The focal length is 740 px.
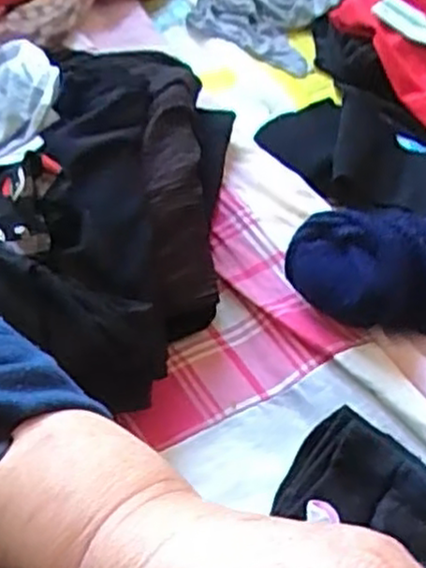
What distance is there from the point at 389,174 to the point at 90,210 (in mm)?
325

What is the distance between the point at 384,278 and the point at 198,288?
0.142m

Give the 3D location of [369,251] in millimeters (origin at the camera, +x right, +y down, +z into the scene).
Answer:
(116, -22, 555)

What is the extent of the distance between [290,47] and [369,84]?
10.7 cm

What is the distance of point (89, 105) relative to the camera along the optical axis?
618mm

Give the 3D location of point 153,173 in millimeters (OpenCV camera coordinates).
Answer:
(-47, -85, 612)

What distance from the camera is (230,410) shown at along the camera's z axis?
1.881 feet

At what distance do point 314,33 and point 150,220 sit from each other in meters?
0.392

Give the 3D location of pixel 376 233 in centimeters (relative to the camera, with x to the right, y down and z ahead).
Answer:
(12.2, -3.6, 55.9)

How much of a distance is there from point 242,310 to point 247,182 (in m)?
0.147

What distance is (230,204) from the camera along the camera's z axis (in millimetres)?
670

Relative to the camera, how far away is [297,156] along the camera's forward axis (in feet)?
2.378

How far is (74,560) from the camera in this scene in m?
0.216

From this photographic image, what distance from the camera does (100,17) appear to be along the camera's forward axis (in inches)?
33.42

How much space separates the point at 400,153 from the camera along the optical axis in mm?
764

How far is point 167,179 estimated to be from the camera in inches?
24.14

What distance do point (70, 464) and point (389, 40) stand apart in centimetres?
68.9

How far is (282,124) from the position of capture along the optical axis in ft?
2.504
